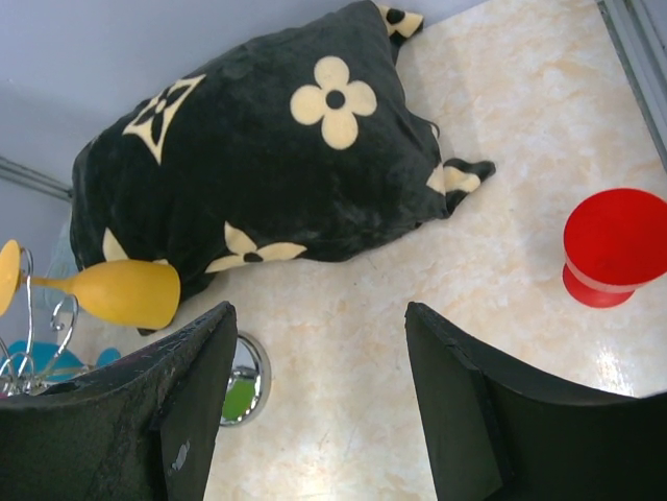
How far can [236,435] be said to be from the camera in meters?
0.627

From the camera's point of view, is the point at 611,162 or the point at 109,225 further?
the point at 109,225

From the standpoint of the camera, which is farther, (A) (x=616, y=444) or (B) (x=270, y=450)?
(B) (x=270, y=450)

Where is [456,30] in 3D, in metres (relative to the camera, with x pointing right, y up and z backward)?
(0.193, 0.348, -0.632)

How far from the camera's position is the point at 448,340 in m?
0.104

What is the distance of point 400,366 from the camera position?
544 millimetres

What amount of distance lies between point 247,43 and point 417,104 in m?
0.266

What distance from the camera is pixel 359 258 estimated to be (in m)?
0.609

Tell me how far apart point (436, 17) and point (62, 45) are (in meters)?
0.600

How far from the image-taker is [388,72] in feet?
1.745

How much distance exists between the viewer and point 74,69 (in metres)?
0.693

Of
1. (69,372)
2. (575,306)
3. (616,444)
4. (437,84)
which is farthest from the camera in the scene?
(69,372)

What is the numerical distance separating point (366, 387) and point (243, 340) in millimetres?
209

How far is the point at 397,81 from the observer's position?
54.5 centimetres

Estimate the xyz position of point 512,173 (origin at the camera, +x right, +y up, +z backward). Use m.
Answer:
(0.239, 0.107, -0.542)

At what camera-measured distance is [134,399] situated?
70 millimetres

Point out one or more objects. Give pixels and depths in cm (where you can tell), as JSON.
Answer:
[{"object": "pillow", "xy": [271, 157], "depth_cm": 48.8}, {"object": "red glass", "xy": [615, 245]}]

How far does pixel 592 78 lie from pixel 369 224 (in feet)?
1.146
